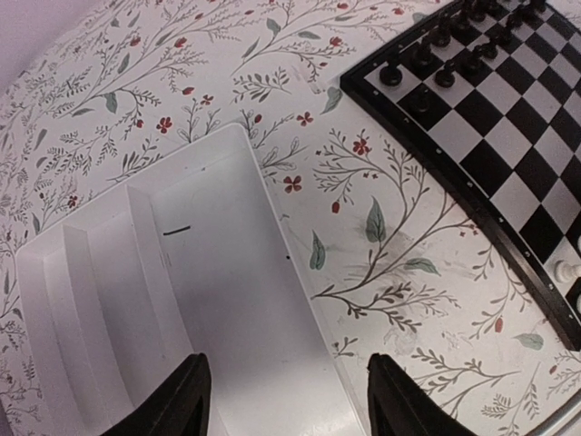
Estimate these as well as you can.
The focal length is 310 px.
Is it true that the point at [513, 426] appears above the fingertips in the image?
no
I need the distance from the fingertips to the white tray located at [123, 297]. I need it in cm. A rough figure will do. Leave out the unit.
19
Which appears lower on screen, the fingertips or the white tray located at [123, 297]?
the fingertips
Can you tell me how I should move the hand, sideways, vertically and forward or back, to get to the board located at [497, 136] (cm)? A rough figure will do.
right by 15, then up by 6, then forward by 13
